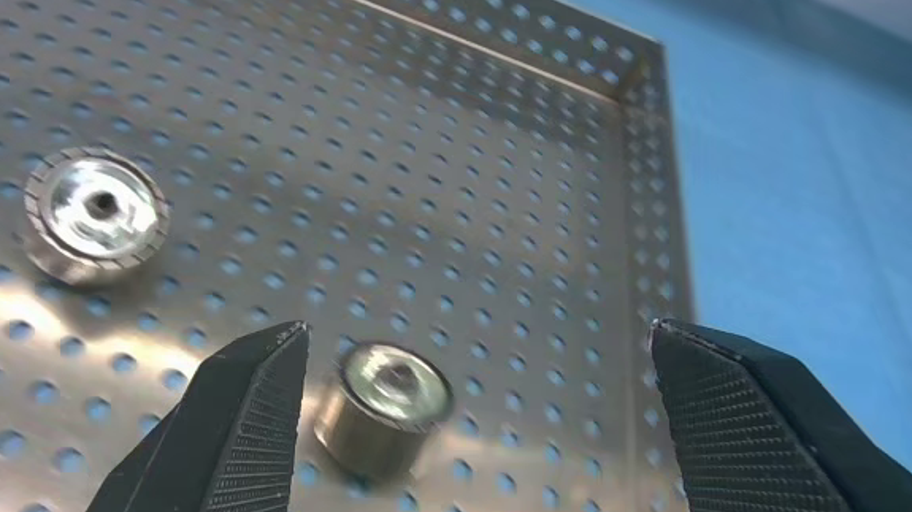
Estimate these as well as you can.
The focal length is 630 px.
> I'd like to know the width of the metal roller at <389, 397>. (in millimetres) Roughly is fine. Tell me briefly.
My estimate is 33 millimetres.
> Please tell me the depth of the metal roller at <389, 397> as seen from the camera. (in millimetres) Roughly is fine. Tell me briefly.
Depth: 187 millimetres.
